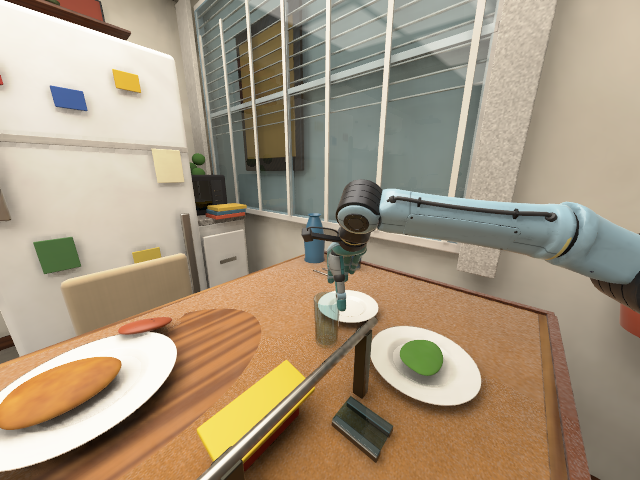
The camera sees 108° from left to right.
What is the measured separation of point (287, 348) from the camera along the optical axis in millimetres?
613

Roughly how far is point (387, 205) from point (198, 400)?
0.526m

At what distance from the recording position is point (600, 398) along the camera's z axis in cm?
86.9

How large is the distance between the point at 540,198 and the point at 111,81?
6.251ft

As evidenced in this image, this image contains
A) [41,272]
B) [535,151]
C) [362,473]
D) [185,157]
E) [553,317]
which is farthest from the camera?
[185,157]

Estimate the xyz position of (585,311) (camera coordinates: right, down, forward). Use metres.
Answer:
(0.958, 0.258, 0.847)

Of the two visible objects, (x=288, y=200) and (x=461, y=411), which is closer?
(x=461, y=411)

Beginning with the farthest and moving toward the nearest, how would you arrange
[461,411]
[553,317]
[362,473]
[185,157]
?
[185,157], [553,317], [461,411], [362,473]

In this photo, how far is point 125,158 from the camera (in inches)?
47.07

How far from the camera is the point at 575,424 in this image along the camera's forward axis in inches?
16.84

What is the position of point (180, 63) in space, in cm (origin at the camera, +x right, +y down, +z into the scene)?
(-131.2, -166.0, 220.7)

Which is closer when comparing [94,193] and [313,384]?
[313,384]

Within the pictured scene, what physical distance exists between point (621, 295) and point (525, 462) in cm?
29.6

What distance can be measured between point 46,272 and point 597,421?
233.8 cm

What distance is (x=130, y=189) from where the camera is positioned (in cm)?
123.3

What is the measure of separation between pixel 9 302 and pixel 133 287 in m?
0.548

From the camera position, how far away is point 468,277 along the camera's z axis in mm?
1071

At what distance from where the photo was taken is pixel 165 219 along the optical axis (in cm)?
138.1

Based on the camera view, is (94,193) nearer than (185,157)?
Yes

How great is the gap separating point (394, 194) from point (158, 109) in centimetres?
146.6

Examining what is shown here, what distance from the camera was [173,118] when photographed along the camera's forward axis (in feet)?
4.333

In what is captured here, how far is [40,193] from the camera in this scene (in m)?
1.005

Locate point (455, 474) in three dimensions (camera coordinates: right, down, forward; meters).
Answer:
(0.207, 0.357, 0.358)
